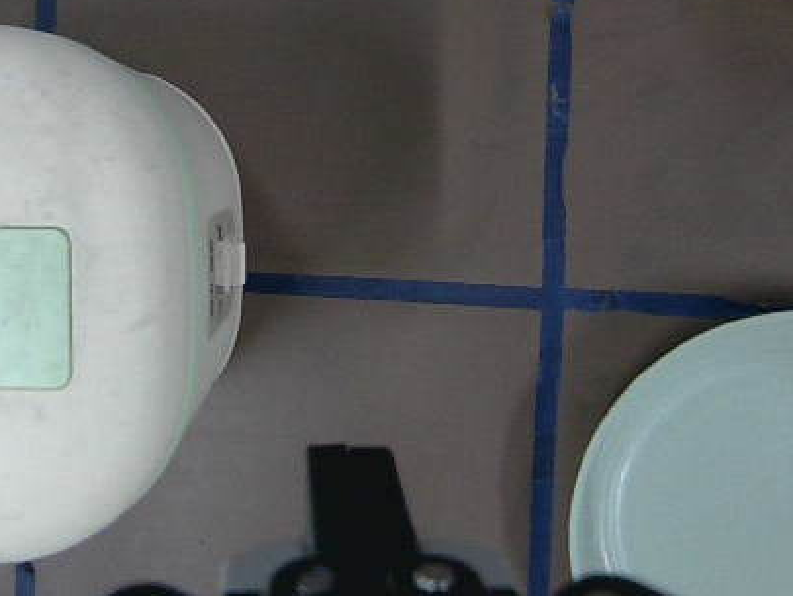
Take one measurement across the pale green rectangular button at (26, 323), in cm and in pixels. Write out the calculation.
Actual size: about 4.4 cm
Opposite edges: (26, 228), (26, 387)
Size in pixels = 387 - 228 = 159 px
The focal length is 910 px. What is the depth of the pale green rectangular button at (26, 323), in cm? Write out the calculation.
Depth = focal length * actual size / size in pixels = 910 * 4.4 / 159 = 25.2 cm
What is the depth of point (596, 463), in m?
0.399
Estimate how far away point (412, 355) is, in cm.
42.7
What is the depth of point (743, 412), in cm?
40.3
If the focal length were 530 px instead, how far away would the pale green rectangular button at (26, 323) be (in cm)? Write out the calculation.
Depth = focal length * actual size / size in pixels = 530 * 4.4 / 159 = 14.7 cm
